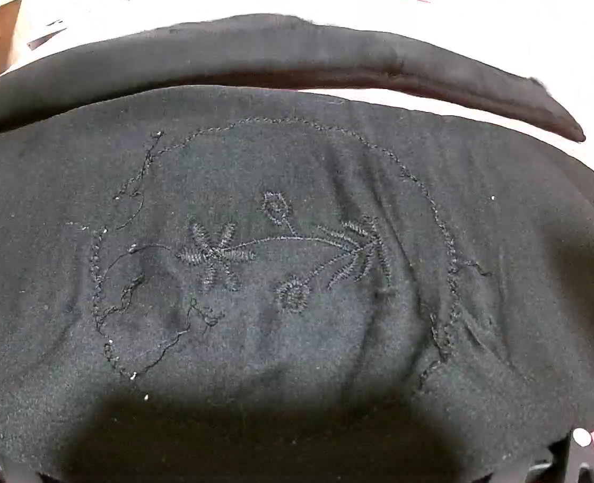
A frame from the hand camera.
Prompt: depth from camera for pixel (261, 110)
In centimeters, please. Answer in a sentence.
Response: The estimated depth of pixel (261, 110) from the camera is 15.0 cm.

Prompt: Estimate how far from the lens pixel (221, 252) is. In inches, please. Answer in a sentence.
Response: The distance between the lens and pixel (221, 252) is 4.2 in.

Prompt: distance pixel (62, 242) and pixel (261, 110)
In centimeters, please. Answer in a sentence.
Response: The segment joining pixel (62, 242) and pixel (261, 110) has a length of 10.9 cm.

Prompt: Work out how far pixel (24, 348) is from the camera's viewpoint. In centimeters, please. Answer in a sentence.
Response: The z-distance from the camera to pixel (24, 348) is 7.8 cm.

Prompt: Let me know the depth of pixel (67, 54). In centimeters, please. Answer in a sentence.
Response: From the viewpoint of this photo, pixel (67, 54) is 15.1 cm away.

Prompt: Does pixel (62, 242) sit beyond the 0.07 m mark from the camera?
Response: Yep.

